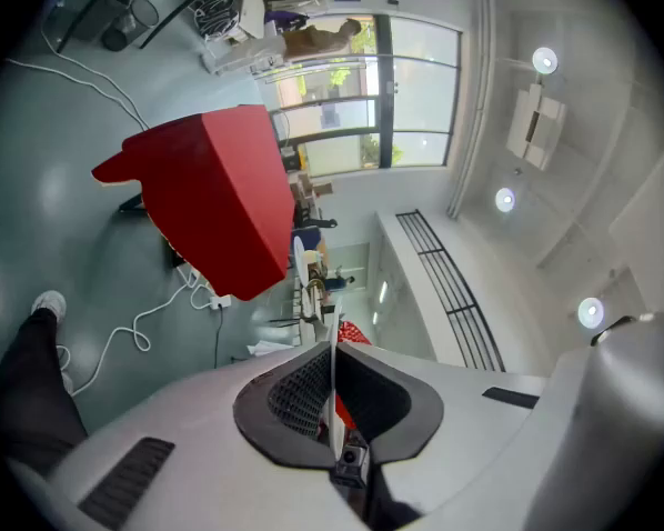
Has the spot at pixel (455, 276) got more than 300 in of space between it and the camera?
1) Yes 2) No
2
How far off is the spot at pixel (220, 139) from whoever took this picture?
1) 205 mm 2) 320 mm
2
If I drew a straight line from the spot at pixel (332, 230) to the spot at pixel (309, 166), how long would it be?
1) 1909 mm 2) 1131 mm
1
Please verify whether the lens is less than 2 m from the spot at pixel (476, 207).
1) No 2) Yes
1
